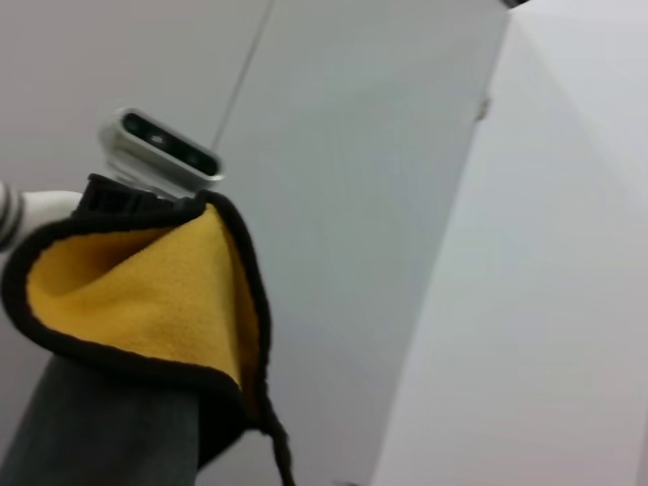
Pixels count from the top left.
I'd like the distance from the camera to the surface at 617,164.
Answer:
33.1 in
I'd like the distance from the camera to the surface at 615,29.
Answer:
36.9 in
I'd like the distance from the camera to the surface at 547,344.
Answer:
31.3 in
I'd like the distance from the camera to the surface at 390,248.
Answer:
38.8 in
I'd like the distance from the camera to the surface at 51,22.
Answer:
28.0 in
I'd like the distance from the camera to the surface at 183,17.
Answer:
31.1 in
